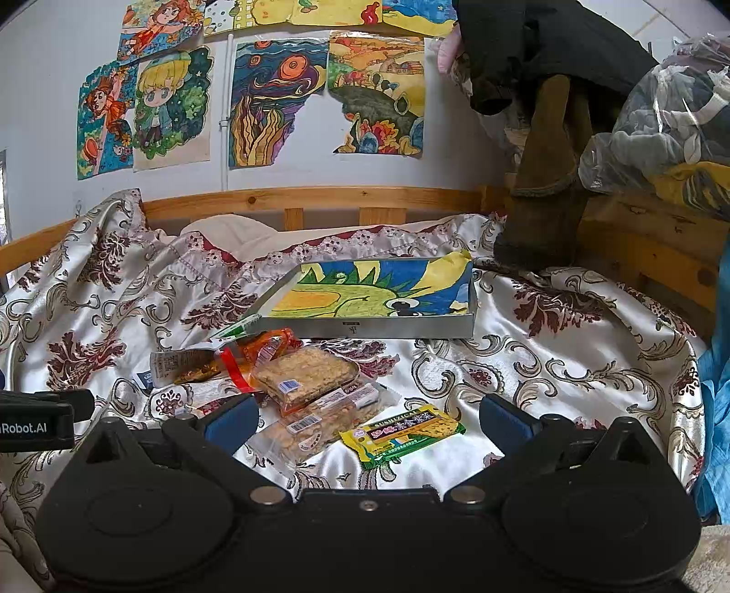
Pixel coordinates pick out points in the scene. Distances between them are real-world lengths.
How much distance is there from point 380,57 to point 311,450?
927mm

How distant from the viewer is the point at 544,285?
0.519 meters

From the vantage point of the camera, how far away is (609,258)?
45.7 cm

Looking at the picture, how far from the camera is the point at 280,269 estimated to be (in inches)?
28.72

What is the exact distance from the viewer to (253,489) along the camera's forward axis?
0.185ft

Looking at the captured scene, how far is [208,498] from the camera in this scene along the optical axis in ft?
0.163

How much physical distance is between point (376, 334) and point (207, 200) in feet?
2.039

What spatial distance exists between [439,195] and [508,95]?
1.248 feet

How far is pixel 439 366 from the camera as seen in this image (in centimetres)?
39.9

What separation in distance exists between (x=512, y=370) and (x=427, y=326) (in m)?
0.126

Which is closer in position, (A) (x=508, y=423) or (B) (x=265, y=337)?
(A) (x=508, y=423)

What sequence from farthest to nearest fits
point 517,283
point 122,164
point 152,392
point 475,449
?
point 122,164, point 517,283, point 152,392, point 475,449

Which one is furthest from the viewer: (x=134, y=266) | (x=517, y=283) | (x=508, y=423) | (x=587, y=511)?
(x=134, y=266)

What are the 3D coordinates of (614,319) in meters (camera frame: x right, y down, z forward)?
(0.300, 0.006, 0.339)

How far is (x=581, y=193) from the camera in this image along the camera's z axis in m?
0.444

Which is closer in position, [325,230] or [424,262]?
[424,262]

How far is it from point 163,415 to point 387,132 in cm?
82.7

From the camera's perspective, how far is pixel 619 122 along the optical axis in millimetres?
282

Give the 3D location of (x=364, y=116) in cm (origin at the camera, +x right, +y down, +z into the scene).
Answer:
(-1.3, -52.4, 79.4)

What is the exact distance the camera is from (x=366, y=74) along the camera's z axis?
2.444 ft

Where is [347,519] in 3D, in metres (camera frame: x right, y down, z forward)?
(-0.004, 0.034, 0.050)

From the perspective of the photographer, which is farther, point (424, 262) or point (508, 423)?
point (424, 262)

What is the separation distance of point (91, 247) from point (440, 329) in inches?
26.03
